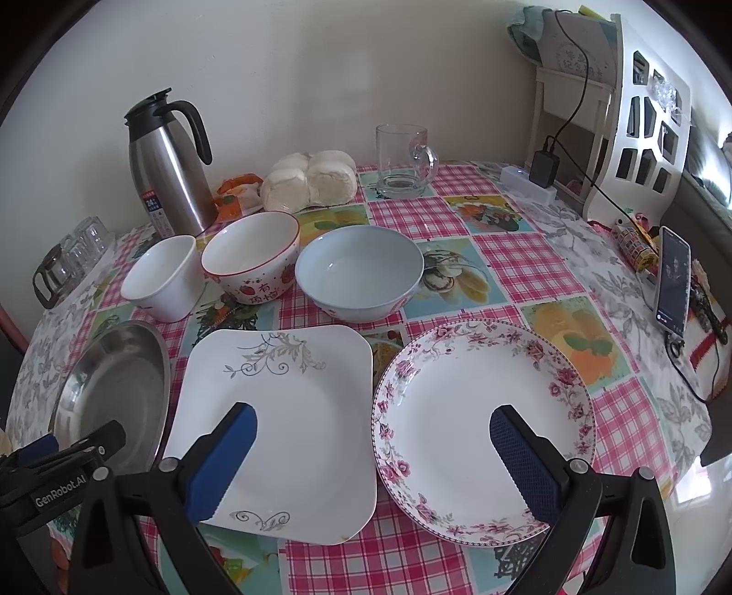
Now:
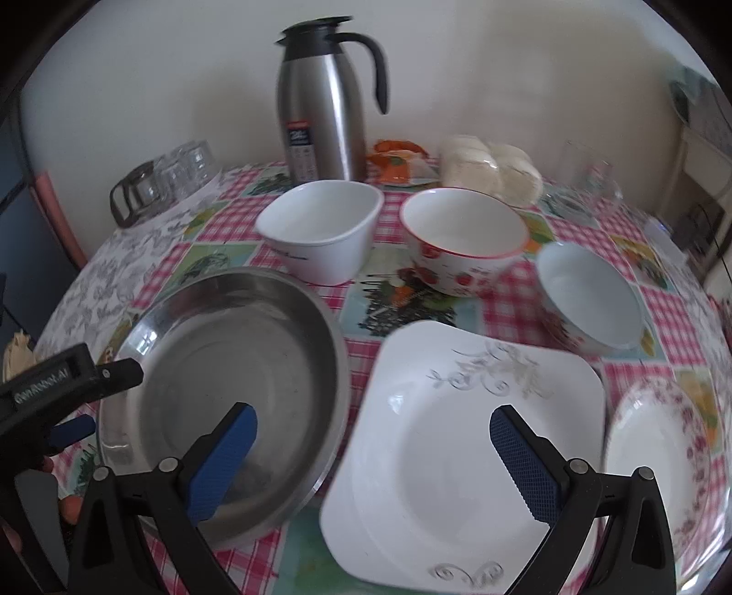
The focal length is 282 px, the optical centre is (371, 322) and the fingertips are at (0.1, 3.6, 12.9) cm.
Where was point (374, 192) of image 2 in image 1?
[191, 240]
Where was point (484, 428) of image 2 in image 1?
[270, 402]
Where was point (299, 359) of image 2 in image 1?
[159, 379]
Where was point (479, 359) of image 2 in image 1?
[259, 349]
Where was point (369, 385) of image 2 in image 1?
[181, 388]
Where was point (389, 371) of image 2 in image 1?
[195, 375]
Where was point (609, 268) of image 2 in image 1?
[394, 235]
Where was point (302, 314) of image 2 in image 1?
[154, 348]
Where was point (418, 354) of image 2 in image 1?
[213, 356]
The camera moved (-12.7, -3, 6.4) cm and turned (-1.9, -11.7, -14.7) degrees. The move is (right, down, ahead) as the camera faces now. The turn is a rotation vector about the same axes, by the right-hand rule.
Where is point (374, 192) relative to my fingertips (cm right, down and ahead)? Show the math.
In image 1: (191, 240)
Lens distortion: too large to triangulate
Depth by eye ≈ 24.7 cm
Right of the camera ≈ 0.3 cm
Down from the camera ≈ -12.4 cm
Offset = (right, down, depth) − fingertips = (0.3, -12.4, 24.7) − (0.1, 3.6, 12.9) = (0.2, -16.0, 11.8) cm
Between the fingers? no
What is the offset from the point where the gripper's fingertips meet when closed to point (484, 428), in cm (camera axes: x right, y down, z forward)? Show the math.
In image 1: (270, 402)
Lens distortion: too large to triangulate
Depth by eye ≈ 16.7 cm
Right of the camera ≈ 7.5 cm
Down from the camera ≈ 7.0 cm
Offset = (right, down, depth) − fingertips = (7.5, 7.0, 16.7) − (0.1, 3.6, 12.9) = (7.4, 3.4, 3.8) cm
Between the fingers? no
